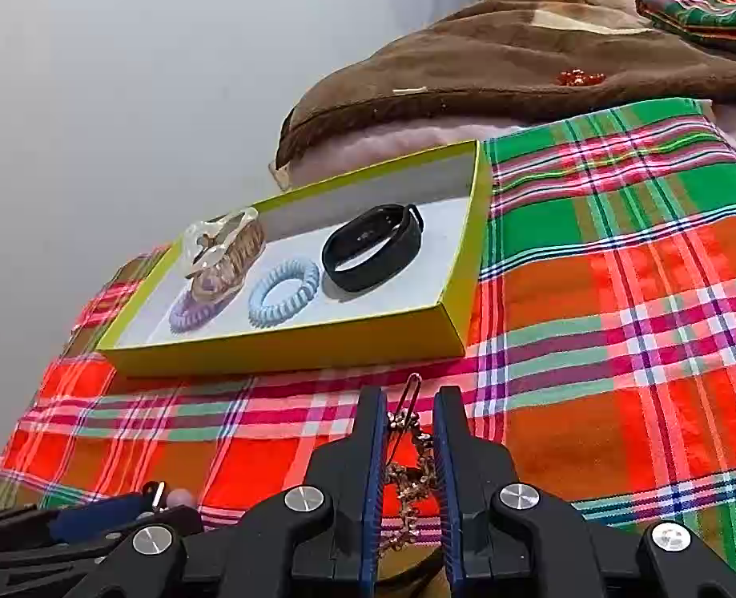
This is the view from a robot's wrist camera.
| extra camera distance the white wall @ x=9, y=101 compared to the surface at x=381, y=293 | 48.5 cm |
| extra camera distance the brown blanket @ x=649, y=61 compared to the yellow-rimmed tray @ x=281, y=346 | 18.2 cm |
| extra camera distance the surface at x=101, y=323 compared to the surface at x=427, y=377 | 23.5 cm |
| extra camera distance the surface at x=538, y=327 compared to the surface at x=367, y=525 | 13.1 cm |
